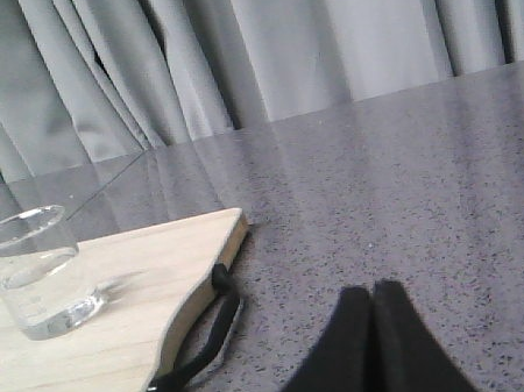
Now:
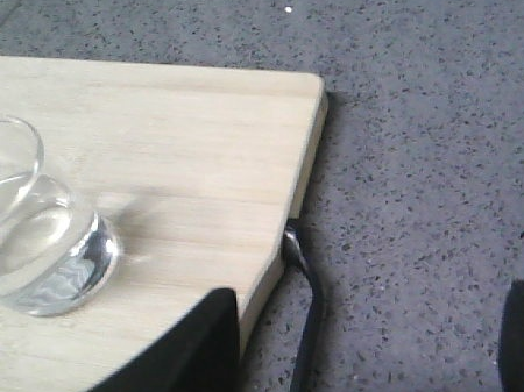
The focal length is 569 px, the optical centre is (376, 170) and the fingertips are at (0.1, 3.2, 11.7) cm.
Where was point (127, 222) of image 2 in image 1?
[112, 289]
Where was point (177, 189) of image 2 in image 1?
[147, 269]
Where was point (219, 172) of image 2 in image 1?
[173, 257]
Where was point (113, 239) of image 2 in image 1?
[100, 298]
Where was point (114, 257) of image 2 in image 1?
[100, 304]
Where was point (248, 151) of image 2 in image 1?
[192, 245]
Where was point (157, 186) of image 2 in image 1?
[135, 271]
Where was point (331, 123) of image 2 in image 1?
[252, 234]
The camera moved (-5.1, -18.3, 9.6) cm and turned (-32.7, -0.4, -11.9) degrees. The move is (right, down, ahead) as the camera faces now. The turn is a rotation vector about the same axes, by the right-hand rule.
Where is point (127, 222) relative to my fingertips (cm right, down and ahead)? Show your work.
In image 1: (112, 289)
Lens distortion: small
Without the rotation = (112, 289) rotated by (32.7, 0.4, 11.9) degrees = (113, -108)
Disparity in y = -108 - 222 = -330 px
Pixels from centre = -108 - 170 = -278 px
Depth = (focal length × move down - pixels from centre × move ahead) / disparity = (569 × (-18.3) - (-278) × 9.6) / (-330) = (-10412.7 - (-2668.8)) / (-330) = -7743.9 / (-330) = 23.5 cm
Right of the camera = (x - centre x) × depth / focal length = (127 - 376) × 23.5 / 569 = -10.3 cm
Down from the camera = (y - centre y) × depth / focal length = (222 - 170) × 23.5 / 569 = 2.1 cm
Offset = (right, down, depth) - fingertips = (-10.3, 2.1, 23.5) - (0.1, 3.2, 11.7) = (-10.4, -1.1, 11.8) cm
Between the fingers? no
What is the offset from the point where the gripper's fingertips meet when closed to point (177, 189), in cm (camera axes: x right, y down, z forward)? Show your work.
In image 1: (147, 269)
Lens distortion: small
Without the rotation = (147, 269) rotated by (32.7, 0.4, 11.9) degrees = (150, -124)
Disparity in y = -124 - 189 = -313 px
Pixels from centre = -124 - 170 = -294 px
Depth = (focal length × move down - pixels from centre × move ahead) / disparity = (569 × (-18.3) - (-294) × 9.6) / (-313) = (-10412.7 - (-2822.4)) / (-313) = -7590.3 / (-313) = 24.3 cm
Right of the camera = (x - centre x) × depth / focal length = (177 - 376) × 24.3 / 569 = -8.5 cm
Down from the camera = (y - centre y) × depth / focal length = (189 - 170) × 24.3 / 569 = 0.8 cm
Offset = (right, down, depth) - fingertips = (-8.5, 0.8, 24.3) - (0.1, 3.2, 11.7) = (-8.6, -2.4, 12.6) cm
Between the fingers? no
